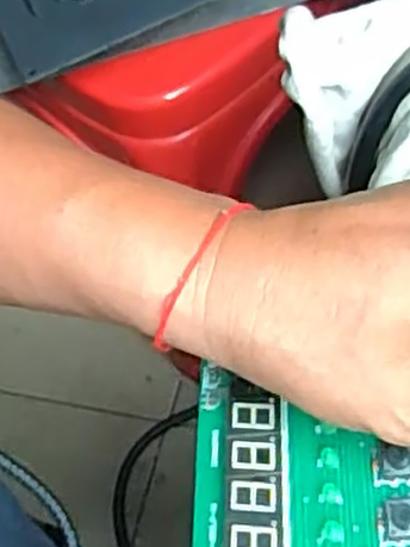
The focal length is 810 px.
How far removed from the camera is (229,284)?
0.247 meters

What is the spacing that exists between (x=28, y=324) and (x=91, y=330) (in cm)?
7.8

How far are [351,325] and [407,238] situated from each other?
0.095 feet

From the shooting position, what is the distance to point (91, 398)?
1004 mm

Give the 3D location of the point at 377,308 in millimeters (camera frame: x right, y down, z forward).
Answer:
(48, 9, 225)

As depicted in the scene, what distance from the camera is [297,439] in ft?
0.945

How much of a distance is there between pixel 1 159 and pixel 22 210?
0.81 inches

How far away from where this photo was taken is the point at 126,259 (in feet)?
0.844

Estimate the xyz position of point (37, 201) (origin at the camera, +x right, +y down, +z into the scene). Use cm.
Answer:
(-5.3, -2.4, 26.7)

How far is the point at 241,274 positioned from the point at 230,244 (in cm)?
1.2

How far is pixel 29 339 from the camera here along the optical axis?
3.394 feet

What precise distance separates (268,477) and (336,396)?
5.1 cm

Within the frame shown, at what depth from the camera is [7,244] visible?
0.889ft

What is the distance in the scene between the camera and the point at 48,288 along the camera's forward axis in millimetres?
275

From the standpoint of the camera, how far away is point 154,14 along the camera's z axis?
0.570 meters

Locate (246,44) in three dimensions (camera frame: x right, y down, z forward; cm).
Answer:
(3.1, -18.0, 62.3)

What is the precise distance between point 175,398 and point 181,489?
0.096 m

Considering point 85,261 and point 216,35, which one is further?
point 216,35

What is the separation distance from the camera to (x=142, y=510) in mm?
947

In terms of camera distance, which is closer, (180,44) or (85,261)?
(85,261)
